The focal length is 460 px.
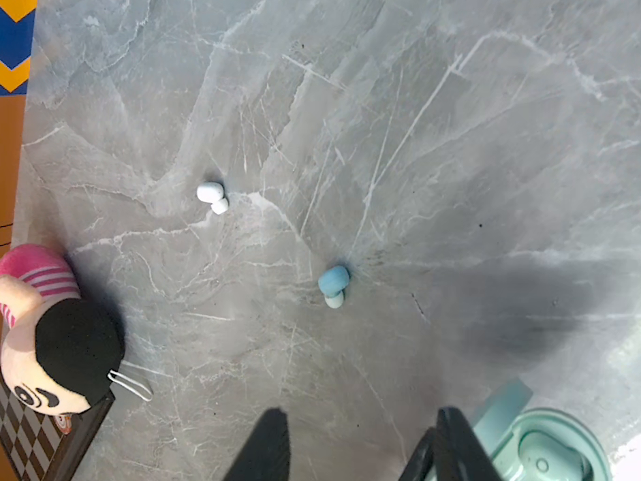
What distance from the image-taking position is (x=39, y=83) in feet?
1.634

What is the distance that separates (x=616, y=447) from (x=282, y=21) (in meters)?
0.282

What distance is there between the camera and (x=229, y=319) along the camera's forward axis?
39.7cm

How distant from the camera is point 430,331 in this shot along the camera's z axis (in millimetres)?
274

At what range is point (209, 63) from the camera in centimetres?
32.7

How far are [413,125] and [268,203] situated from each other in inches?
5.06

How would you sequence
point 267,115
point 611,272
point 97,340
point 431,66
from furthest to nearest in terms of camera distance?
point 97,340
point 267,115
point 431,66
point 611,272

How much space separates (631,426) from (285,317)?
0.220 meters

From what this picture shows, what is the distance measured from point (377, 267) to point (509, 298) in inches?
3.18

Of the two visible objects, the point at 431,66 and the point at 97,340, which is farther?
the point at 97,340

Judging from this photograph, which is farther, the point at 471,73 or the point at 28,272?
the point at 28,272

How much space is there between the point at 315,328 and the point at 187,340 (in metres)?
0.162

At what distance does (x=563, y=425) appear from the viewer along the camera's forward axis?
17.0 cm

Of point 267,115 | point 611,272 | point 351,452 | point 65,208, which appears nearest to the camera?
point 611,272

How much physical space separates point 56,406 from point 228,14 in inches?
14.83

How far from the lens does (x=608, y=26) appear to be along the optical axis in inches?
6.72

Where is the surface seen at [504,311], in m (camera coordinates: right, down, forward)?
(0.097, 0.034, 0.240)

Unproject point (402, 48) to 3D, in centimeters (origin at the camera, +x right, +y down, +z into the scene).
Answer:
(4.4, -9.7, 23.1)

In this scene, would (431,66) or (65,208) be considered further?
(65,208)

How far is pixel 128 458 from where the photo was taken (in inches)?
23.60

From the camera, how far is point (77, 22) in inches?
16.55

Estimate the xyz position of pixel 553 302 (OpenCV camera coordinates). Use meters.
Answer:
(0.115, 0.028, 0.222)

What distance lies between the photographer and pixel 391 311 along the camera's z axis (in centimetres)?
28.8
